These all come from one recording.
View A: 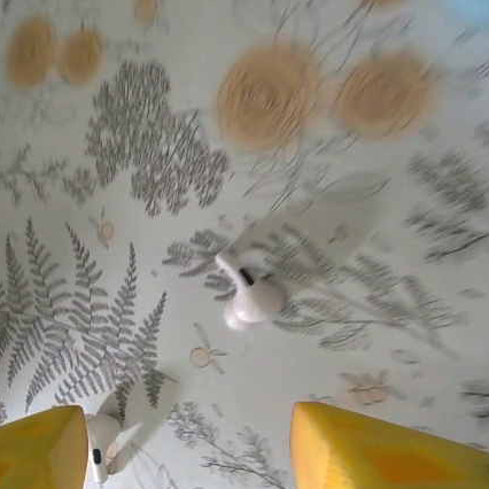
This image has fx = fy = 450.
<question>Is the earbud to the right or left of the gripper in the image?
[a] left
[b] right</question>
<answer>a</answer>
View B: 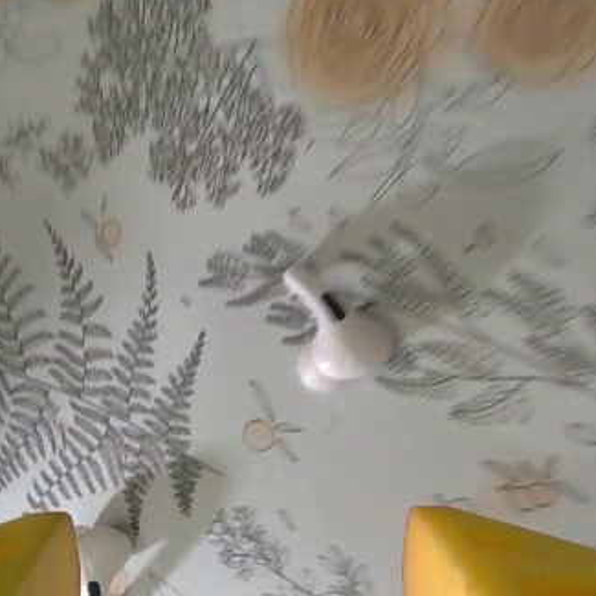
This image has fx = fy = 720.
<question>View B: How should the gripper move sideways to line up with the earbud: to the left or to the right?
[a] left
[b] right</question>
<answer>a</answer>
